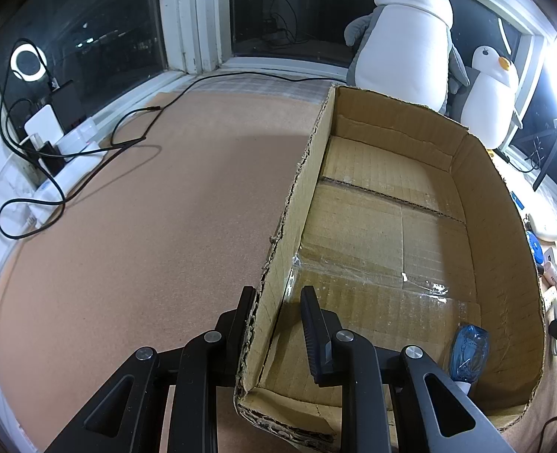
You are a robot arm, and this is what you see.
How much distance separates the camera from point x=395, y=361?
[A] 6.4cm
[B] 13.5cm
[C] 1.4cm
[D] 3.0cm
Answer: [A] 6.4cm
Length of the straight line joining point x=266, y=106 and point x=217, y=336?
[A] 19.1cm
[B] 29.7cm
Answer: [B] 29.7cm
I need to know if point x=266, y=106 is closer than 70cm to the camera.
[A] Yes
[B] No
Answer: [A] Yes
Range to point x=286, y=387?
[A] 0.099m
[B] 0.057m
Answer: [A] 0.099m
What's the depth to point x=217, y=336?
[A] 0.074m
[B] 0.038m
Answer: [A] 0.074m
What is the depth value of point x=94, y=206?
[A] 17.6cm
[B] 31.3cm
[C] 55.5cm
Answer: [A] 17.6cm
